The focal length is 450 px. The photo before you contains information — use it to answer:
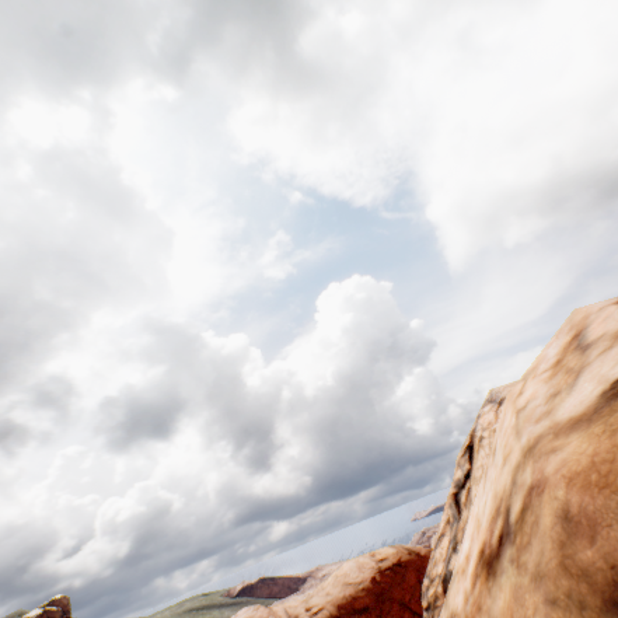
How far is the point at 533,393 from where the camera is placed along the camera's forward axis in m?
2.49

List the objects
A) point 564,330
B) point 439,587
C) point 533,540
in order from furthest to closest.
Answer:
point 439,587
point 564,330
point 533,540

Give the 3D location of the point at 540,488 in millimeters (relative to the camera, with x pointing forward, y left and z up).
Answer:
(1777, -977, -763)

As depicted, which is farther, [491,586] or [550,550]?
[491,586]

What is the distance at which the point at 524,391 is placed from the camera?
2635 millimetres

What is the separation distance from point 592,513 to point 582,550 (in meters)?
0.14

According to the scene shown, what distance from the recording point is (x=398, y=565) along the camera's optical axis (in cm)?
2648

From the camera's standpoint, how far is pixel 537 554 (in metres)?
1.67

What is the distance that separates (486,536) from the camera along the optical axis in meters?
2.41

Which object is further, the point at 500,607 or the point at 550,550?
the point at 500,607

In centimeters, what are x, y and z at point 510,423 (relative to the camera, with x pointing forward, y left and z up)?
(257, -122, -70)

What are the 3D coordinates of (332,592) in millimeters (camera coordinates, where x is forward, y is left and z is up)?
(26299, -1531, -17462)

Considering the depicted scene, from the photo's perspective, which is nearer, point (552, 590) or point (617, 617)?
point (617, 617)

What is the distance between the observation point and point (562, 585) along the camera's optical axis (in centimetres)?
150

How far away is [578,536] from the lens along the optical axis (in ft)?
4.87

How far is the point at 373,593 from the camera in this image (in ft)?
82.5

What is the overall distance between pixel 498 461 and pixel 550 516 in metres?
1.04

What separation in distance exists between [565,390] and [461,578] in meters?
1.52

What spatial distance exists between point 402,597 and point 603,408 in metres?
29.1

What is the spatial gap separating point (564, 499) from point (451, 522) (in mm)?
22751

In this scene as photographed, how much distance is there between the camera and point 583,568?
4.73 feet

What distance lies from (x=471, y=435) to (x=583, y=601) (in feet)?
72.6

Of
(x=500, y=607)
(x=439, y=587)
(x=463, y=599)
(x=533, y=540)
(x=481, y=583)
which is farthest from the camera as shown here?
(x=439, y=587)
